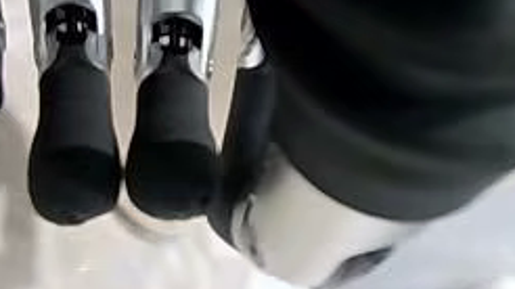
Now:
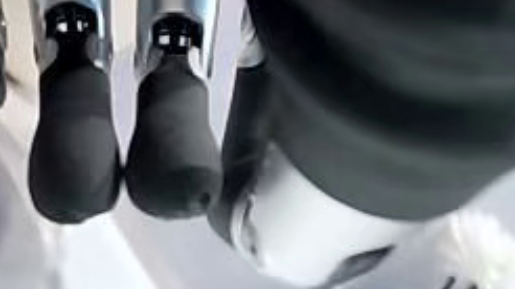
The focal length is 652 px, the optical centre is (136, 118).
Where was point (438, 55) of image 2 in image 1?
on the gripper
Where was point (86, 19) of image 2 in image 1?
on the gripper
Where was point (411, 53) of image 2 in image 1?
on the gripper
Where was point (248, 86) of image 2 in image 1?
on the gripper
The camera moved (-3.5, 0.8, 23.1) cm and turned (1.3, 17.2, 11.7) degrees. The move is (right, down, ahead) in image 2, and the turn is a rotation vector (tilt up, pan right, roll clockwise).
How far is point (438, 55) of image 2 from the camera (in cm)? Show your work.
Match in image 1: it moves with the camera, so can't triangulate
Depth ≈ 6.4 cm
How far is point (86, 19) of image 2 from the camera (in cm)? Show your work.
Match in image 1: it moves with the camera, so can't triangulate
Depth ≈ 14.2 cm
